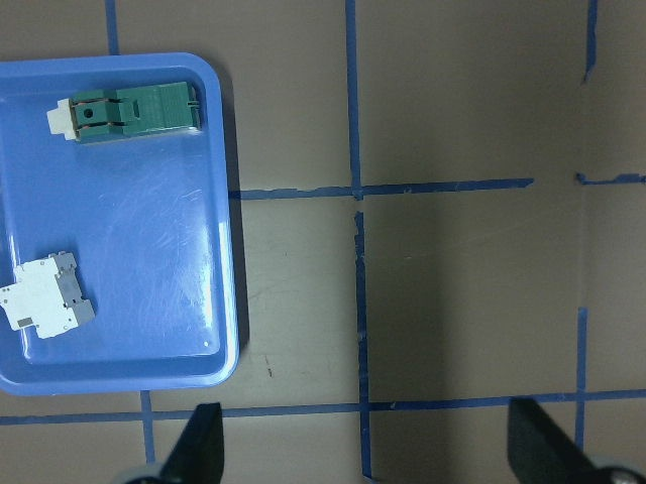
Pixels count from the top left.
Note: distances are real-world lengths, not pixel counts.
the spot at pixel (365, 124) to the spot at pixel (190, 164) dist: 7.2 in
range offset the spot at pixel (365, 124) behind the spot at pixel (527, 416): 13.6 in
Euclidean the spot at pixel (609, 30)–the spot at pixel (195, 288): 19.6 in
the spot at pixel (195, 288) camera range: 19.4 in
